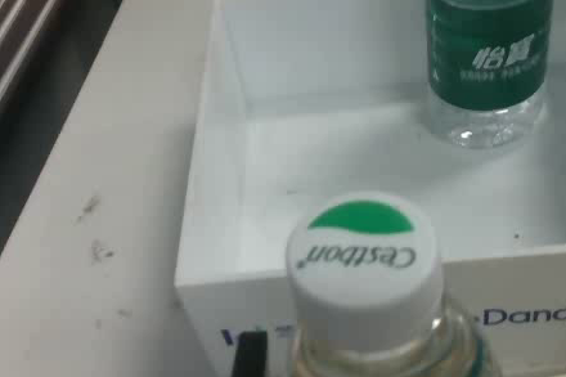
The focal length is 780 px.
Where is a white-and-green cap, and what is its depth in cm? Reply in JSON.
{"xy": [363, 254], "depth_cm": 15.7}
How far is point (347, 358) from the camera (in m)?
0.168
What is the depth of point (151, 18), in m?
0.565
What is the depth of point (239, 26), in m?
0.438
